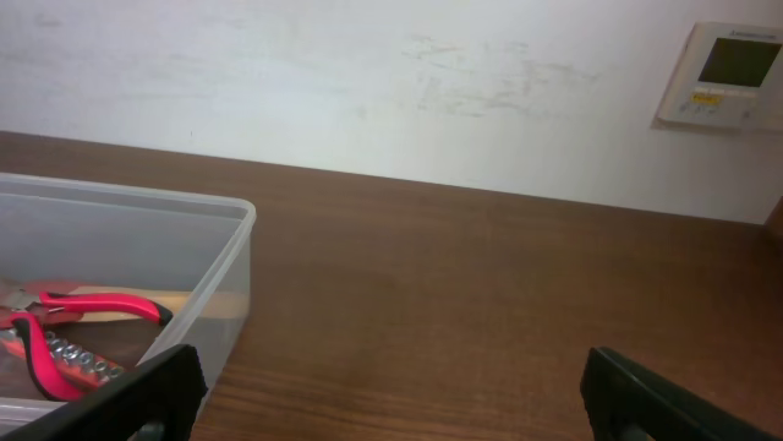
What's the approach distance from the fingertips to the container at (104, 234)?
Answer: ~8.4 inches
Could you work out how far sideways the hand must move to line up with the container?
Answer: 9.2 inches to the left
